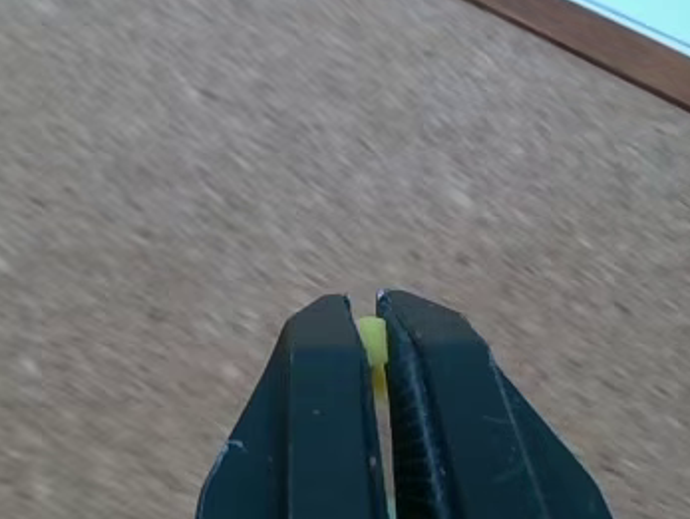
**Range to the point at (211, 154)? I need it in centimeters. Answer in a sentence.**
The distance from the camera to the point at (211, 154) is 17.3 centimeters.

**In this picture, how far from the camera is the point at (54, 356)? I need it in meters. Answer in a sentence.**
The estimated depth of the point at (54, 356) from the camera is 0.139 meters.

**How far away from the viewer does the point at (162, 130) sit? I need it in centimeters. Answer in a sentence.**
From the viewpoint of this photo, the point at (162, 130) is 17.6 centimeters away.

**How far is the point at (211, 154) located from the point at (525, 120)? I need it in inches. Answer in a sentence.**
The real-world distance between the point at (211, 154) and the point at (525, 120) is approximately 3.0 inches.

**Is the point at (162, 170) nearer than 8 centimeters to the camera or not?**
No.

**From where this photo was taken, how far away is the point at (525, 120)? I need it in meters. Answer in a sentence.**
Along the camera's viewing axis, the point at (525, 120) is 0.189 meters out.

